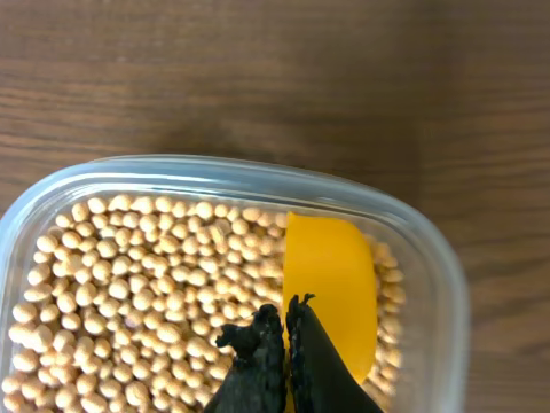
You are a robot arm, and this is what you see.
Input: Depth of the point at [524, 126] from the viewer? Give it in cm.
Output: 19.7 centimeters.
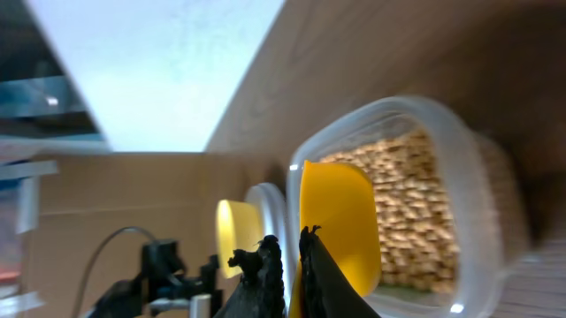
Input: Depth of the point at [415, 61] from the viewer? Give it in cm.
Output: 21.8 centimeters.
